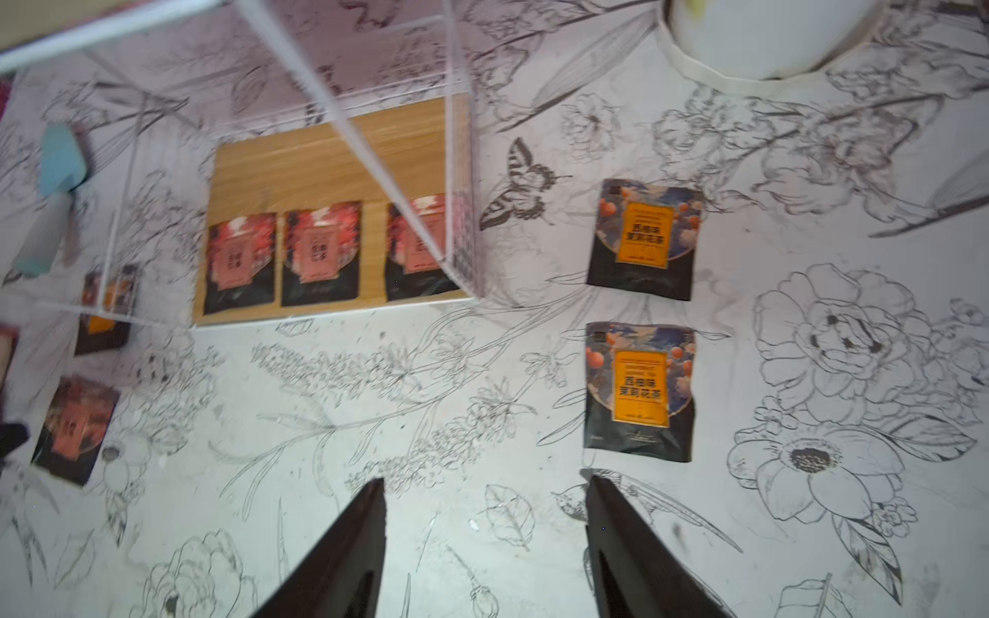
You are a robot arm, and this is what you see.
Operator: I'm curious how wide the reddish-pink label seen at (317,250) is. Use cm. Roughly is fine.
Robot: 4
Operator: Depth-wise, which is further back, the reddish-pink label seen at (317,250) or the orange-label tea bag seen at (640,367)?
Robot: reddish-pink label
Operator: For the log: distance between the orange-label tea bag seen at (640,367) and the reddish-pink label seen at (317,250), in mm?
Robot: 296
